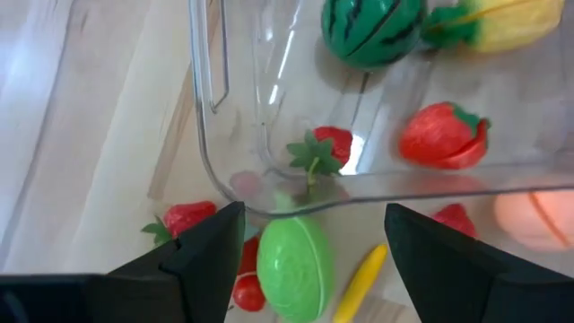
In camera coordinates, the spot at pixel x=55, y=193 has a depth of 22.0 centimetres.
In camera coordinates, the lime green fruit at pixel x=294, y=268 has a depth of 17.5 centimetres.
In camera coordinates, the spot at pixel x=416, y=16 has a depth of 16.0 centimetres.
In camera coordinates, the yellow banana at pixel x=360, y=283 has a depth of 20.8 centimetres.
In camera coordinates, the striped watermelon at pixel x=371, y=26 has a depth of 15.9 centimetres.
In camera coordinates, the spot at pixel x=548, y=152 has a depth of 21.4 centimetres.
